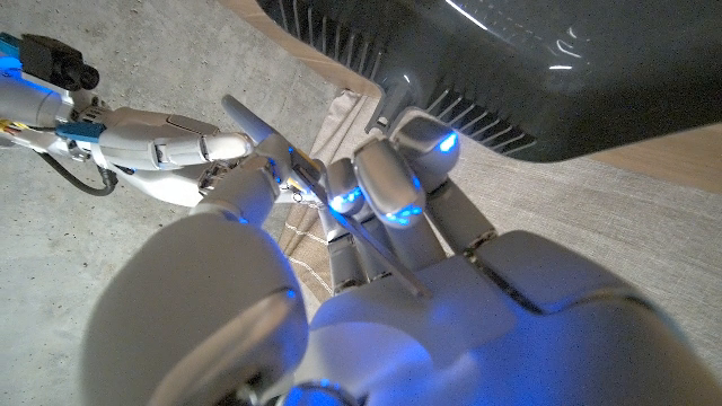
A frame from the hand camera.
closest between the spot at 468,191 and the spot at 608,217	The spot at 608,217.
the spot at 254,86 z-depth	72.0 centimetres.
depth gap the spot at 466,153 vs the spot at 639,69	35.8 centimetres.
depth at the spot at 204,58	63.8 centimetres.
